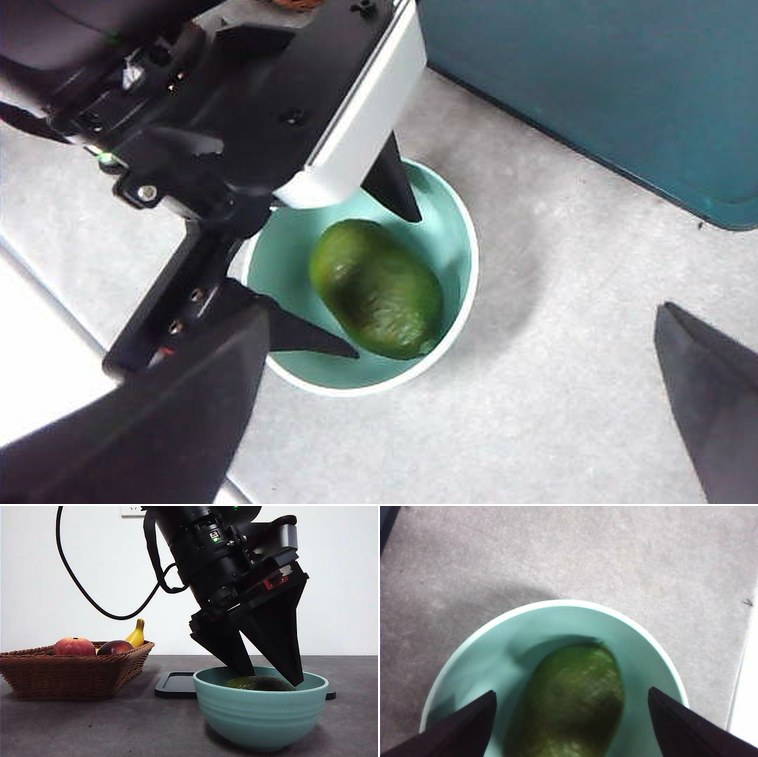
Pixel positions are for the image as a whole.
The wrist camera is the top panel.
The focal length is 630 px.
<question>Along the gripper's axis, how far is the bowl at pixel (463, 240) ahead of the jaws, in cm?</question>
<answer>About 19.1 centimeters, forward only.</answer>
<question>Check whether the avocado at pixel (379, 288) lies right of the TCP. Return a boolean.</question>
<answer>false</answer>
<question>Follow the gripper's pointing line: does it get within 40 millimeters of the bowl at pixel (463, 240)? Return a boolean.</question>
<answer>false</answer>
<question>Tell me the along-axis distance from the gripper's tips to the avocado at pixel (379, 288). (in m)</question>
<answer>Around 0.164 meters forward.</answer>
